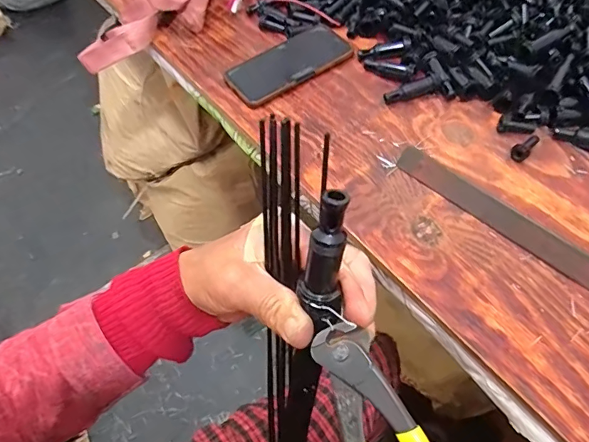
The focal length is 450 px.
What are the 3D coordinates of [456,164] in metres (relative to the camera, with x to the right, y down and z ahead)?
(0.177, -0.062, 0.497)

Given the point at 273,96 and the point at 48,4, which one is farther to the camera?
the point at 48,4

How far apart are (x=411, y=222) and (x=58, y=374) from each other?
333 millimetres

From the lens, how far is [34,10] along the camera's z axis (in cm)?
234.8

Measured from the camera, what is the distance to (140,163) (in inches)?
42.53

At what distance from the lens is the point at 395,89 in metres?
0.567

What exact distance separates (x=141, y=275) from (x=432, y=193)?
30.7 cm

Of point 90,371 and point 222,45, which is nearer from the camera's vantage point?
point 90,371

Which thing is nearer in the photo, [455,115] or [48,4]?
[455,115]

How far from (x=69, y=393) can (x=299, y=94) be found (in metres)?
0.417

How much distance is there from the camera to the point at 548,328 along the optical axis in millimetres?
390

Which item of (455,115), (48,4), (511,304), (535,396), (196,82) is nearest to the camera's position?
(535,396)

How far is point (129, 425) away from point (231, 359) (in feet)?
0.943

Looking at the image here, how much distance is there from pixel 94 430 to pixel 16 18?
218.6 centimetres

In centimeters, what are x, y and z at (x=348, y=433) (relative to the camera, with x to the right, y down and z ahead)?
(2.8, 11.0, 23.5)

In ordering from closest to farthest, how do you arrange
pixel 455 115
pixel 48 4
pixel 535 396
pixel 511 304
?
1. pixel 535 396
2. pixel 511 304
3. pixel 455 115
4. pixel 48 4

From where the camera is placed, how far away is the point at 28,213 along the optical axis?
1.566 metres

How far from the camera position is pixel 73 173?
1.639 meters

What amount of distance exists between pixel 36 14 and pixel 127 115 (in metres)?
1.820

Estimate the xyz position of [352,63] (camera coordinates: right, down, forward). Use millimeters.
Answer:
(77, -209, 603)

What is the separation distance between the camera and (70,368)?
0.307 meters

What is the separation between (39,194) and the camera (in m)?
1.614

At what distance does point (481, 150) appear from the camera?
0.507m
